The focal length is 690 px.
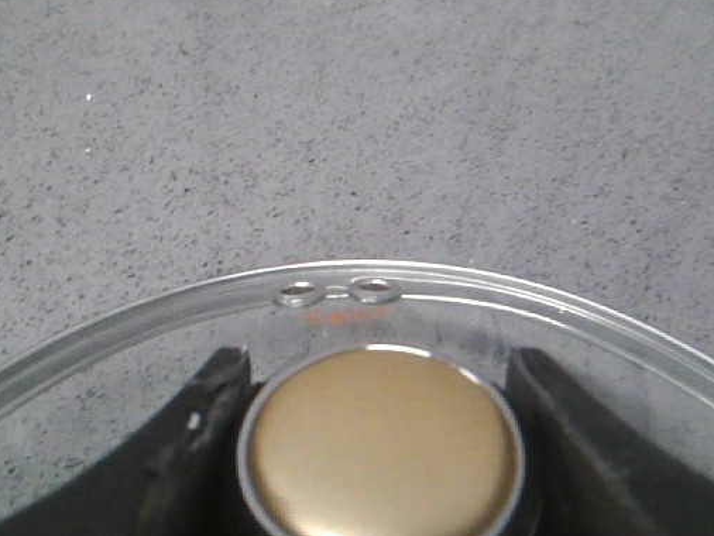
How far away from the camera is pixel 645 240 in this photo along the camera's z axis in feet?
1.029

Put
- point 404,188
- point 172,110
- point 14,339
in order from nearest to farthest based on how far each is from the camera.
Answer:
1. point 14,339
2. point 404,188
3. point 172,110

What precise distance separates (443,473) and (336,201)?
9.26 inches

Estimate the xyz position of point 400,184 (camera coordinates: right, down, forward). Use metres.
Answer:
(0.020, -0.039, 0.324)

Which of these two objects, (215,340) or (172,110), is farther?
(172,110)

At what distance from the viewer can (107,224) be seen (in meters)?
0.296

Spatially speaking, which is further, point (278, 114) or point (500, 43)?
point (500, 43)

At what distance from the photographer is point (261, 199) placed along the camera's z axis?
311mm

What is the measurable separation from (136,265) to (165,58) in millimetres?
143

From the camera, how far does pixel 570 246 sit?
1.010 feet

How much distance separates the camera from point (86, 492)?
0.072 metres

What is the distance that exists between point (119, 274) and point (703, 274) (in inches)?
9.73

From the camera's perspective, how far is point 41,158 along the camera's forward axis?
318 mm

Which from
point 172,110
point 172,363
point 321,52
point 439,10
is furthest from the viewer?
point 439,10

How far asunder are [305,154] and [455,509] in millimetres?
266

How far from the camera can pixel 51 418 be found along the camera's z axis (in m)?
0.234

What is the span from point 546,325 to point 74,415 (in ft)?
0.511

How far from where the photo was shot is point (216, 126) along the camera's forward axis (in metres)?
0.341

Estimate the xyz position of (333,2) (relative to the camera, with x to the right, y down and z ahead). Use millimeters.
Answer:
(-14, -162, 420)

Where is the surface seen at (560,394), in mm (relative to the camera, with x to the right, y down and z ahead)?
(28, 17, 95)

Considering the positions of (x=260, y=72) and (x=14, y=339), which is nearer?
(x=14, y=339)

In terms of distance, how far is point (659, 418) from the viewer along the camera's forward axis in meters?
0.209

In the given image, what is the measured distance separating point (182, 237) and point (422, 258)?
102 mm
